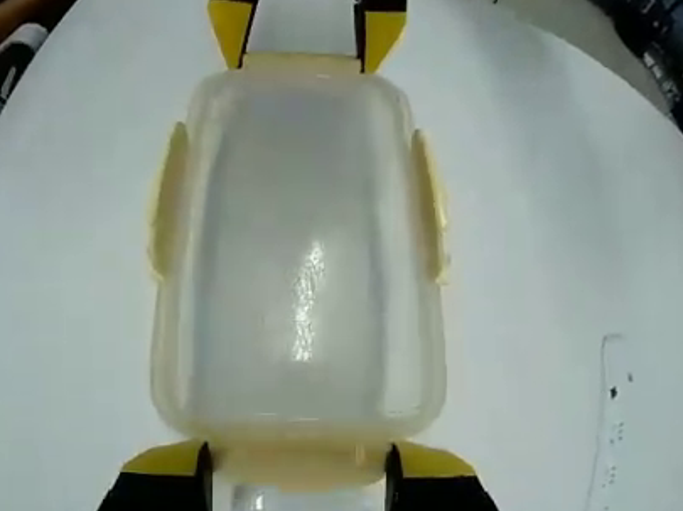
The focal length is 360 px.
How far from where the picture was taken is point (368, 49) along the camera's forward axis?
16.2 centimetres

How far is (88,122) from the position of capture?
213 mm

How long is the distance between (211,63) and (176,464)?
285mm

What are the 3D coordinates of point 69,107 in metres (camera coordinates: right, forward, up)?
(-0.218, 0.214, 0.132)

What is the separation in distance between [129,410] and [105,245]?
0.345 ft

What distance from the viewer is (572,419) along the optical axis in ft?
0.736

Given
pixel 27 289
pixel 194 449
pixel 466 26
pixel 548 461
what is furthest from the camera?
pixel 466 26

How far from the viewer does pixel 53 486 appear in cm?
13.4

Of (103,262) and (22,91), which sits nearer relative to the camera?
(103,262)

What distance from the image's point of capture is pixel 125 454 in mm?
156

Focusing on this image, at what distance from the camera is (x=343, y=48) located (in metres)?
0.283

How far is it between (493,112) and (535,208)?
0.099 m

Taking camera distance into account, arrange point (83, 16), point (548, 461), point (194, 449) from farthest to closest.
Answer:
point (83, 16), point (548, 461), point (194, 449)

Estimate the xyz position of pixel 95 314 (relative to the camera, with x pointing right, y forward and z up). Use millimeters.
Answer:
(-148, 177, -34)

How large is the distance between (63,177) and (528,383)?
37.1cm

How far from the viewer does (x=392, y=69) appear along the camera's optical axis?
0.284 m

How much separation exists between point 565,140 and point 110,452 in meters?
0.479

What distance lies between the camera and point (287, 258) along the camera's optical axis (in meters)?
0.188

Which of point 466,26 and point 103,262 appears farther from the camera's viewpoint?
point 466,26

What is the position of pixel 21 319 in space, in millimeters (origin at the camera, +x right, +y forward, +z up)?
(-209, 162, -38)

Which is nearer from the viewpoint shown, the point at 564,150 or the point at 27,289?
the point at 27,289

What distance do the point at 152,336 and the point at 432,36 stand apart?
37.5 centimetres

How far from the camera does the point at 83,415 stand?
15.6cm
